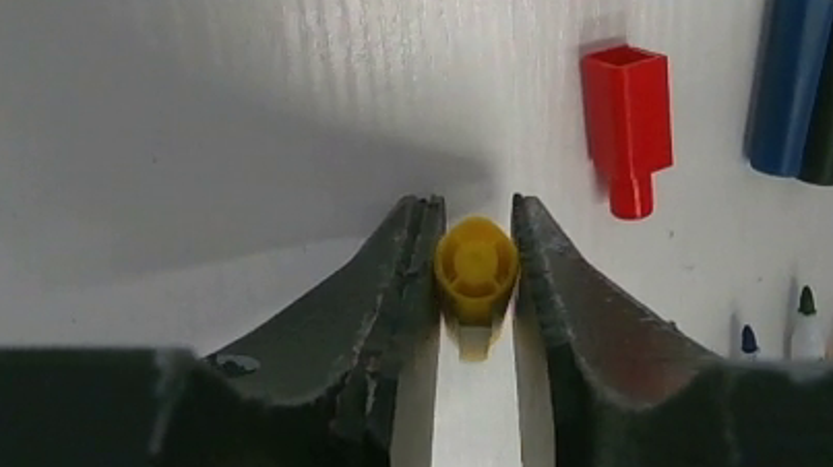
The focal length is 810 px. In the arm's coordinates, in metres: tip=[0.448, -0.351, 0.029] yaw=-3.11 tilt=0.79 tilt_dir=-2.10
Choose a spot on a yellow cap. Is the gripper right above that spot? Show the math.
Yellow cap: at (478, 269)
Where the gripper would land: (461, 201)
Gap right in the image ≈ -0.015 m, after correcting for the viewing angle (in raw pixels, the point is right of the landing spot)
Gap up in the image ≈ 0.003 m
Image right, in the arm's axes = (cos(yaw), sin(yaw)) = (cos(-3.11), sin(-3.11)) = (-1.000, -0.032)
Image up, in the arm's axes = (-sin(yaw), cos(yaw)) = (0.032, -1.000)
Move = gap right * image right + gap up * image up = -0.015 * (-1.000, -0.032) + 0.003 * (0.032, -1.000) = (0.015, -0.003) m
Goal = tip + move = (0.448, -0.351) + (0.015, -0.003) = (0.463, -0.354) m
Distance to move = sqrt(0.015^2 + (-0.003)^2) = 0.015 m
Lined up (within 0.02 m)? 0.015 < 0.02, so yes
